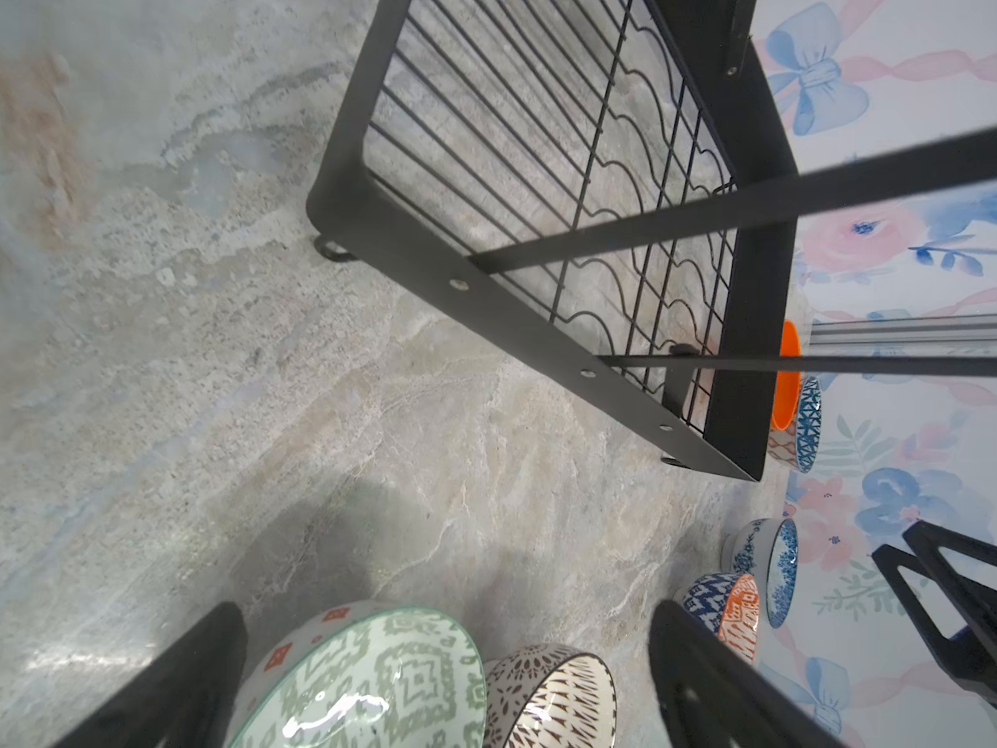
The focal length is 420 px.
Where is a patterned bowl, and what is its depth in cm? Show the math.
Position in the image: (418, 692)
Edge pixels: (252, 675), (483, 672)
Span in pixels = sqrt((483 - 252)^2 + (675 - 672)^2) = 231 px
Real span: about 9.6 cm
Depth = focal length * real span / span in pixels = 420 * 9.6 / 231 = 17.5 cm
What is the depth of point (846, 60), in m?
0.41
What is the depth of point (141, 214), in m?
0.15
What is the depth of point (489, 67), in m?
0.24
